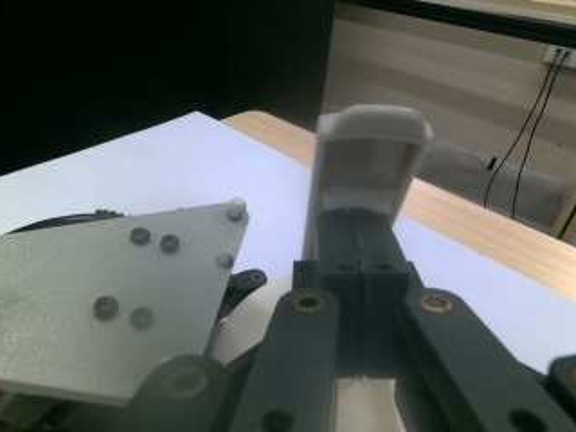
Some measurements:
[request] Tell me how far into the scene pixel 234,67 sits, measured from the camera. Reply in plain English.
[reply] Somewhere near 38.8 in.
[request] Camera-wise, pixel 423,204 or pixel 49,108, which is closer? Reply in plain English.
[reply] Pixel 423,204 is in front.
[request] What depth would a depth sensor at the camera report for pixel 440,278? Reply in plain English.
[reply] The camera is 11.8 in from pixel 440,278.
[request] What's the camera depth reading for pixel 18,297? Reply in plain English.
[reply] Maybe 3.0 in.
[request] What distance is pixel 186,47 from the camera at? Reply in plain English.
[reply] It's 33.6 in away.
